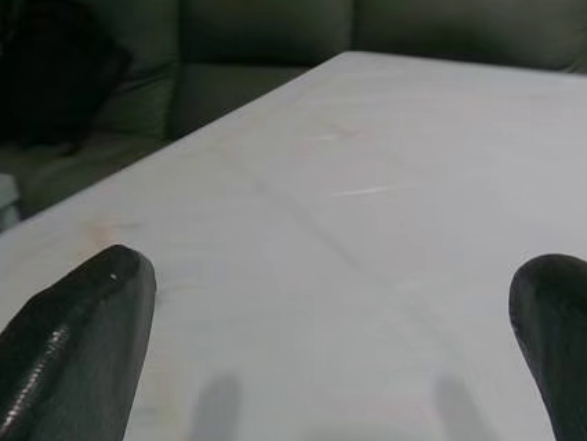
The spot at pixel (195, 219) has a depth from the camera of 33.2 cm.
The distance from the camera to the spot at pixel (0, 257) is 28.3 cm.
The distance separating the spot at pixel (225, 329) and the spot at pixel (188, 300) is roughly 2.9 cm.
